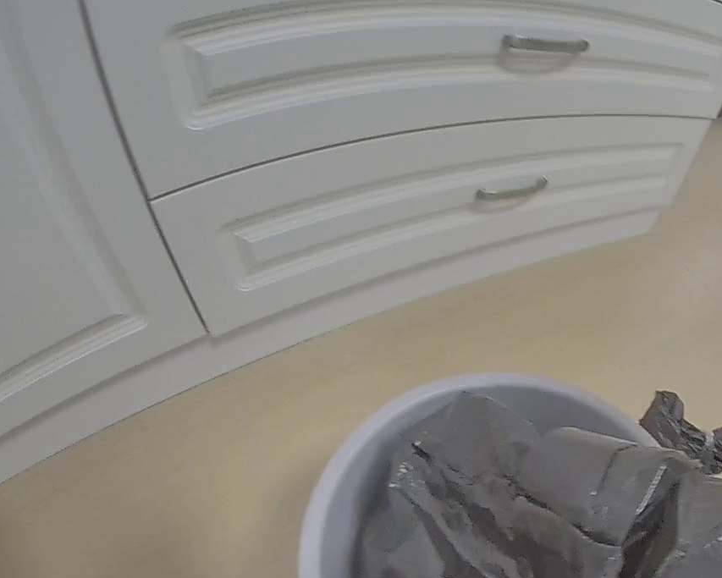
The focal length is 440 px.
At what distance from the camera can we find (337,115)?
0.425 m

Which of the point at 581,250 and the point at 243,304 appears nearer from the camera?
the point at 243,304

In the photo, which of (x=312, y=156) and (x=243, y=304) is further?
(x=243, y=304)

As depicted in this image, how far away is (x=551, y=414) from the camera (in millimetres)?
260

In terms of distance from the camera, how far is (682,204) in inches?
34.80

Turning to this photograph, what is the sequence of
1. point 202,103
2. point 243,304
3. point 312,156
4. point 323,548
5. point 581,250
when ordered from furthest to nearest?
point 581,250 > point 243,304 > point 312,156 > point 202,103 > point 323,548

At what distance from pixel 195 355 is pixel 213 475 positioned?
0.146 metres

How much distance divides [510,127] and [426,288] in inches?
9.86

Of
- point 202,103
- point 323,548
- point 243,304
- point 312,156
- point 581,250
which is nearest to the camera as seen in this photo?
point 323,548

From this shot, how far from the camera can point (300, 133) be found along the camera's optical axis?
1.388ft

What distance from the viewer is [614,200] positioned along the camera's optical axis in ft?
2.152

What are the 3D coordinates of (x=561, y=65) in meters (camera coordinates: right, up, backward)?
(0.204, 0.264, -0.460)

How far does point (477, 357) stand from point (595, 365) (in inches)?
6.69

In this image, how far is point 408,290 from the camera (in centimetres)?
63.3

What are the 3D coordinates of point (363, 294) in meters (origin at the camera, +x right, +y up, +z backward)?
(0.003, -0.006, -0.598)

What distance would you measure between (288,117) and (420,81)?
128mm

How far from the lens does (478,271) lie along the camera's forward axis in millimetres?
666

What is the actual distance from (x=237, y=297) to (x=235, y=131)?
0.184 meters

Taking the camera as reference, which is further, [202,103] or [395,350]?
[395,350]

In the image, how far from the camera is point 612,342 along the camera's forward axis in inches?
22.73

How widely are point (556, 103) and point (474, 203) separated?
0.516ft

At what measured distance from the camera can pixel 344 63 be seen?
0.395 metres

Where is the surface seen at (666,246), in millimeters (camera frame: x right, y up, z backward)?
(587, 121, -756)
